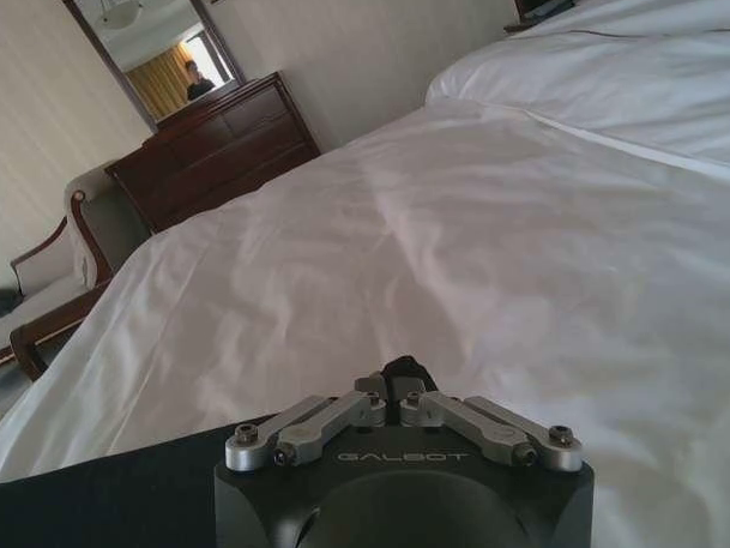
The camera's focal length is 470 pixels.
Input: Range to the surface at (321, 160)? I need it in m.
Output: 1.310 m.
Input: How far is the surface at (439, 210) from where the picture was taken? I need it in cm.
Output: 63.0 cm.
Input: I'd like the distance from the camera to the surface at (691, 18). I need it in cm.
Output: 64.2 cm.
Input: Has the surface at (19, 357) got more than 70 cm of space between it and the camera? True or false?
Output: True.
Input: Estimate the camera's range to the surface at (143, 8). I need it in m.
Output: 2.814 m.
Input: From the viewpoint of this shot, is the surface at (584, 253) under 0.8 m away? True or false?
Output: True.
